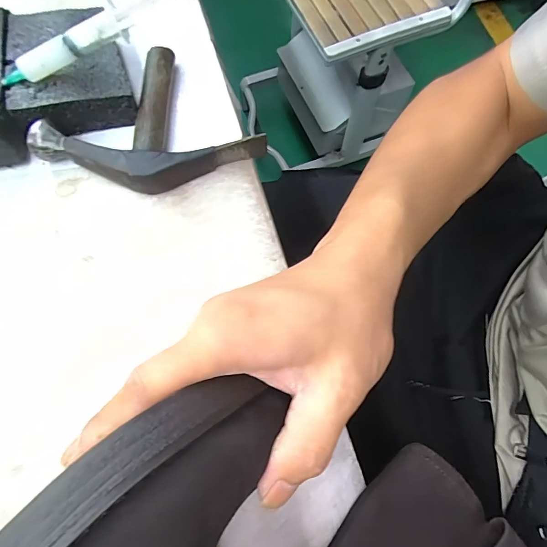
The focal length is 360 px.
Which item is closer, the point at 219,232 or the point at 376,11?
the point at 219,232

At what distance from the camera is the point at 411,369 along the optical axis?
1.142ft

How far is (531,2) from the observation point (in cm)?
137.9

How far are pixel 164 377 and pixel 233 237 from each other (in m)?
0.144

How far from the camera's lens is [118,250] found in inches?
10.53

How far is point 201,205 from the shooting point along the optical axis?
0.281 metres

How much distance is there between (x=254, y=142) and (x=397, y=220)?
0.135 meters

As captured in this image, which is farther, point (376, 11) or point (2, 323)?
point (376, 11)

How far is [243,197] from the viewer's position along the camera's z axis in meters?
0.284

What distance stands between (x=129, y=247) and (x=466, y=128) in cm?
25.4

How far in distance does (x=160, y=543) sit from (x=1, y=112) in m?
0.297

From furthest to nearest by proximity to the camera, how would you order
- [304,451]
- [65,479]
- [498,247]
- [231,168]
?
[498,247], [231,168], [304,451], [65,479]

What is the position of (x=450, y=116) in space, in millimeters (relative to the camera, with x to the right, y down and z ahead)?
(125, -111, 257)

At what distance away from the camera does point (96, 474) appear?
0.407 feet

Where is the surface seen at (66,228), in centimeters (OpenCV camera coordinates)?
(-15.5, -3.4, 27.4)

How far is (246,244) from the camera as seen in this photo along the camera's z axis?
0.891 feet

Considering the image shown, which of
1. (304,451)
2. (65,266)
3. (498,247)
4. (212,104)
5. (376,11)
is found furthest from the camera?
(376,11)

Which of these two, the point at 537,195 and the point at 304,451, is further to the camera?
the point at 537,195

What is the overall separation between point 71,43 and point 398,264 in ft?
0.873

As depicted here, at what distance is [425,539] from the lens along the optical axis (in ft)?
0.665

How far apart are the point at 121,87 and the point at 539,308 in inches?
13.60

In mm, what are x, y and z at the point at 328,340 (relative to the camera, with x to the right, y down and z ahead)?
(24, 29, 156)

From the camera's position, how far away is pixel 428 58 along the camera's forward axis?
1.370 m
